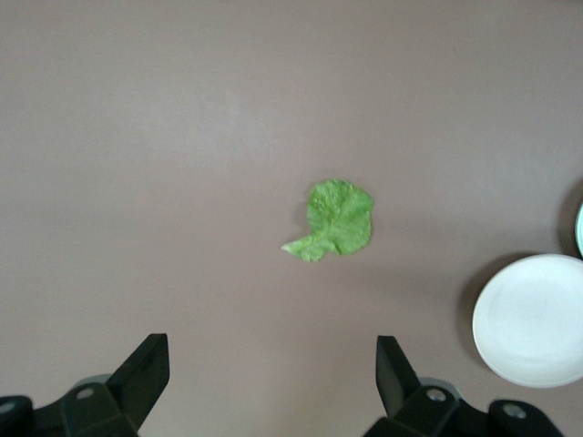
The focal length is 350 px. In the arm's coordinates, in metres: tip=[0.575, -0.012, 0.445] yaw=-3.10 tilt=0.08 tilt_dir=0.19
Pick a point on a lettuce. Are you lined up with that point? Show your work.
Lettuce: at (336, 219)
Going straight down, the gripper lands at: (309, 232)
Error right in the image ≈ 0.046 m
Error up in the image ≈ 0.022 m
Image right, in the arm's axes = (cos(yaw), sin(yaw)) = (cos(-3.10), sin(-3.10)) = (-0.999, -0.042)
Image up, in the arm's axes = (-sin(yaw), cos(yaw)) = (0.042, -0.999)
Move = error right × image right + error up × image up = 0.046 × (-0.999, -0.042) + 0.022 × (0.042, -0.999) = (-0.045, -0.024) m
New position = tip + move = (0.575, -0.012) + (-0.045, -0.024) = (0.530, -0.036) m
Distance to move = √((-0.045)² + (-0.024)²) = 0.051 m
Lined up (within 0.02 m)? 0.051 ≥ 0.02, so no
